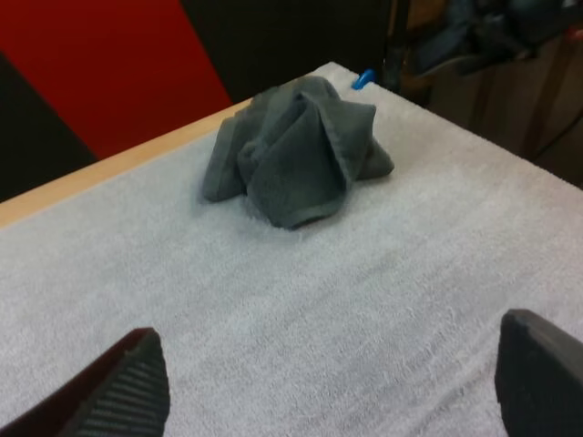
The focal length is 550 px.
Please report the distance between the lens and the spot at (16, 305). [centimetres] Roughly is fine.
44 centimetres
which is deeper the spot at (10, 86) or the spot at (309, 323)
the spot at (10, 86)
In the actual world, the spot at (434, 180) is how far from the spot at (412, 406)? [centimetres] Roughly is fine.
26 centimetres
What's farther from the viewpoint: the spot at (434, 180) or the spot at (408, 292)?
the spot at (434, 180)
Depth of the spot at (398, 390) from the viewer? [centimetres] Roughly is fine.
43 centimetres
